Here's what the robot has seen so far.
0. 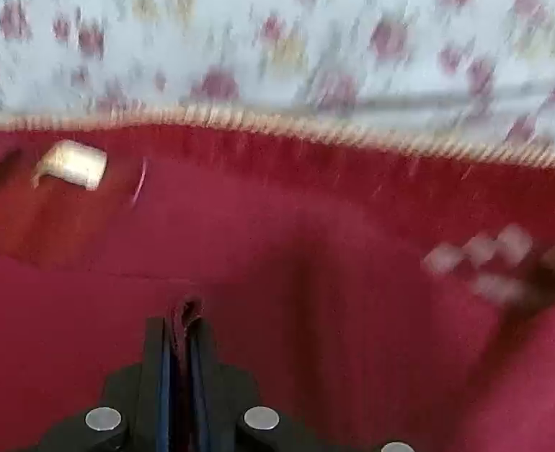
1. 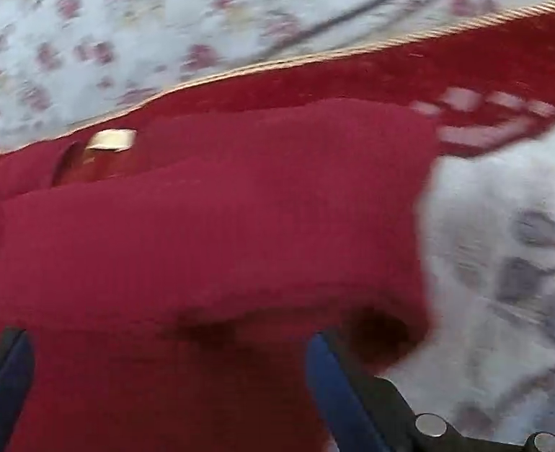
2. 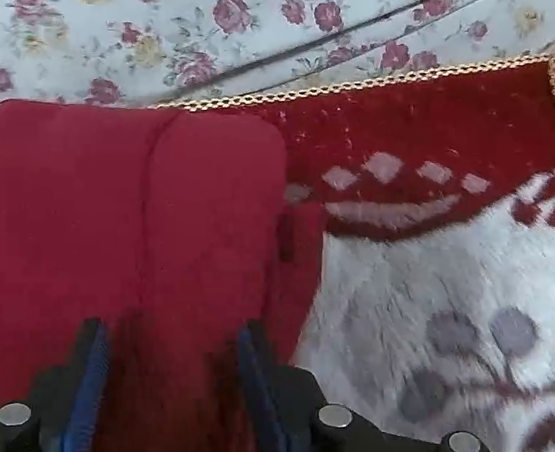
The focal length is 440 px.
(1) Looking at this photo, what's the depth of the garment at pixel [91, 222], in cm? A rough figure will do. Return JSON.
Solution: {"result_cm": 15}
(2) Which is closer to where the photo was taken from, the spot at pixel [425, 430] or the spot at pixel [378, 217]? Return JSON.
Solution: {"result": "spot at pixel [425, 430]"}
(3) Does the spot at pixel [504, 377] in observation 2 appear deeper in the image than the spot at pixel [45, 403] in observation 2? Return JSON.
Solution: {"result": true}
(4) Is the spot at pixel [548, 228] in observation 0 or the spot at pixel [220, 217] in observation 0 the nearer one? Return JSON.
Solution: {"result": "spot at pixel [220, 217] in observation 0"}
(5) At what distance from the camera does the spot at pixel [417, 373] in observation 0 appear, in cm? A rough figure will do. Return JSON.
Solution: {"result_cm": 16}
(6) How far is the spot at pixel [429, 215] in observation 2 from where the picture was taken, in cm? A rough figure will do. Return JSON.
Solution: {"result_cm": 23}
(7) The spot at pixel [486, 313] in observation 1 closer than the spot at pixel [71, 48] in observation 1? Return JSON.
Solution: {"result": true}
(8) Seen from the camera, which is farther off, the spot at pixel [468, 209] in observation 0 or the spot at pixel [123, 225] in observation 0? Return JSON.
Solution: {"result": "spot at pixel [468, 209] in observation 0"}
